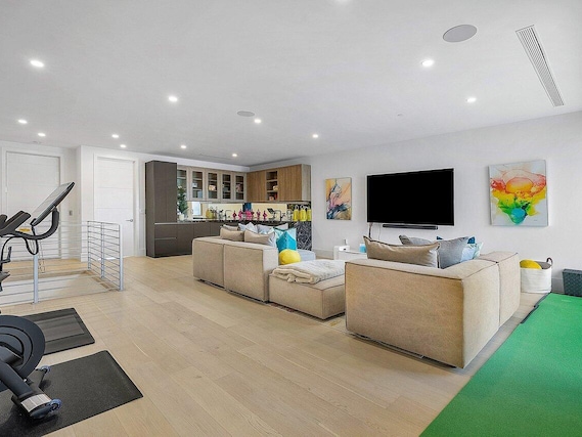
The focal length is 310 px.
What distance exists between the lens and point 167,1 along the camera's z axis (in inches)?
82.0

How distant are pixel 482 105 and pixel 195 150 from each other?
5716 millimetres

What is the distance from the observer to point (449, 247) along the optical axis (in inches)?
104

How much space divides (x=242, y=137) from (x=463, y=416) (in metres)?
5.29

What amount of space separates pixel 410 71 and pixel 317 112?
5.00ft

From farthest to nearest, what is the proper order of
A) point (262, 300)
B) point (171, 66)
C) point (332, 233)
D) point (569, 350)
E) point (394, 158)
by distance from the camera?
point (332, 233), point (394, 158), point (262, 300), point (171, 66), point (569, 350)

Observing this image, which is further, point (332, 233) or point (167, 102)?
point (332, 233)

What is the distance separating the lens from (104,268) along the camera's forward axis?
5.67m

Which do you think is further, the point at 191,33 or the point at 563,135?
the point at 563,135

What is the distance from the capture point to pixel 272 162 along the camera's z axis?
8808 millimetres

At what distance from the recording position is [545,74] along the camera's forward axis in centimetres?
305

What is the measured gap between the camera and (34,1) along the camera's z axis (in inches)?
83.2

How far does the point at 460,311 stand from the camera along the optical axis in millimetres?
2023

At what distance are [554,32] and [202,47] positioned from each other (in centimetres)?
281

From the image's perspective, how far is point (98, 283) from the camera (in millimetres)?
4732

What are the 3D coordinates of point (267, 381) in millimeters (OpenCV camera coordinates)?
(-151, 1054, 2021)

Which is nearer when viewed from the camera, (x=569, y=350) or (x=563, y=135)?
(x=569, y=350)

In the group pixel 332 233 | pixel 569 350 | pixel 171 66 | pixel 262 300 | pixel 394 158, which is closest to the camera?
pixel 569 350

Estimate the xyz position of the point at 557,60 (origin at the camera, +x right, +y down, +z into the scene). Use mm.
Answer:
(2470, -1456, 2808)

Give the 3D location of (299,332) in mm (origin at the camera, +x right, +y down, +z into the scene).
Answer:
(76, 1033, 2829)

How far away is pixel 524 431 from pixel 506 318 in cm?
168

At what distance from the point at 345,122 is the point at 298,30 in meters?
2.54

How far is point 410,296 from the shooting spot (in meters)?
2.24
